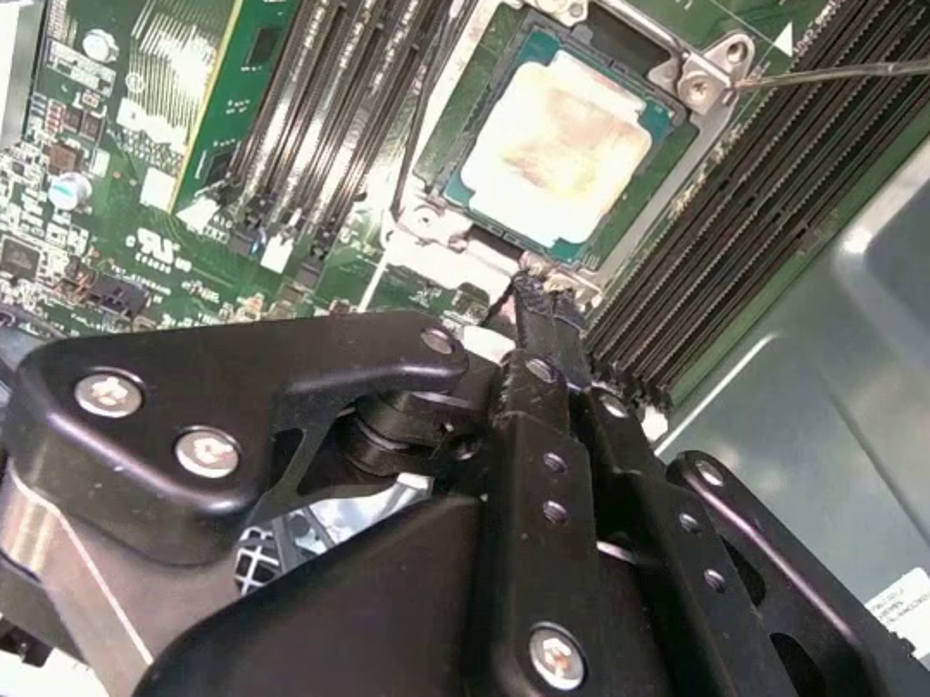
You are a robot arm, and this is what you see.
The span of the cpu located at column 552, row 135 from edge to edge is 4.3 cm.
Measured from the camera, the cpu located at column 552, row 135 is 18.7 cm away.
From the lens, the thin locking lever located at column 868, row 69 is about 17.9 cm away.
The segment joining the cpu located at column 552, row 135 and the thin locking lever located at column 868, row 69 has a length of 8.5 cm.
